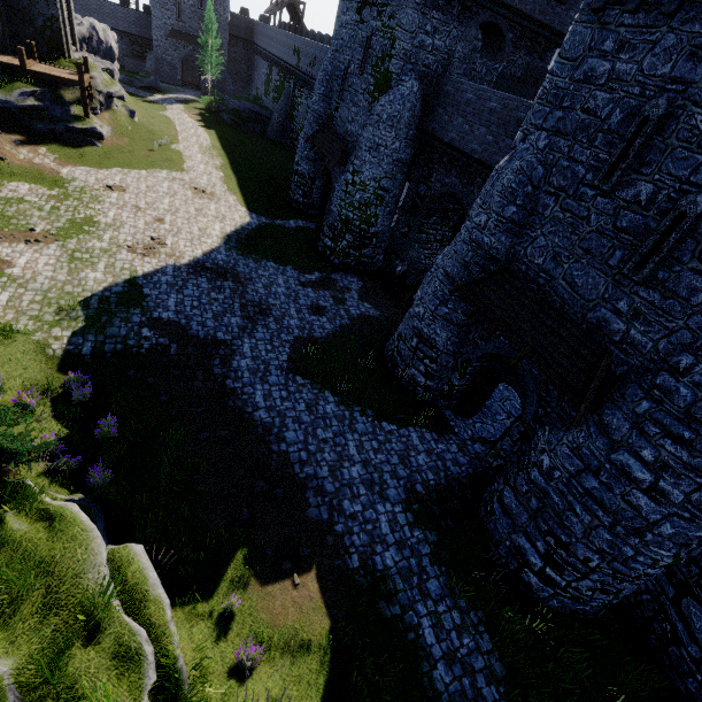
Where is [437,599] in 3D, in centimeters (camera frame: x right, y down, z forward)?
(235, 682, 1010)

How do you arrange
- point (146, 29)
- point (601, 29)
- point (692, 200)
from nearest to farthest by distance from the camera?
point (692, 200) → point (601, 29) → point (146, 29)

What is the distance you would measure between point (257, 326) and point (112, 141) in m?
22.2

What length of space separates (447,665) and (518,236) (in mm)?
12408

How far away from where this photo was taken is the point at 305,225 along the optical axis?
2707 cm

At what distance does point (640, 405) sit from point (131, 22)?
73.8 m

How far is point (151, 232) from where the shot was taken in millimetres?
19743

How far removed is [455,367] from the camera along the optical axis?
598 inches

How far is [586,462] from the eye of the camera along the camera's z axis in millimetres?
9596

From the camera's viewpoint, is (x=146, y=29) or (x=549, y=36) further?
(x=146, y=29)

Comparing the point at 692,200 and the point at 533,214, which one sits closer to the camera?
the point at 692,200

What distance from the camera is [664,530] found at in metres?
8.44

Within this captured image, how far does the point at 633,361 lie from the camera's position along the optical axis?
9.43 meters

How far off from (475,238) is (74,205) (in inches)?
821

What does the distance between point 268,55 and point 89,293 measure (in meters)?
50.9

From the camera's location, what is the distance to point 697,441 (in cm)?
790

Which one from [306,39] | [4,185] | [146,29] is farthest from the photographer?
[146,29]

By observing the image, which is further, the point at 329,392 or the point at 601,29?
the point at 329,392

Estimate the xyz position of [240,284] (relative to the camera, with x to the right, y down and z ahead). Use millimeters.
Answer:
(-5630, -3382, 18620)

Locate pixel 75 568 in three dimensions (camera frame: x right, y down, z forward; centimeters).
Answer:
(-466, 367, 612)

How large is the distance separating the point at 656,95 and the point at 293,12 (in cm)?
5743

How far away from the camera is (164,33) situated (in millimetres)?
50951

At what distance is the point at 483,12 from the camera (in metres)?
18.5
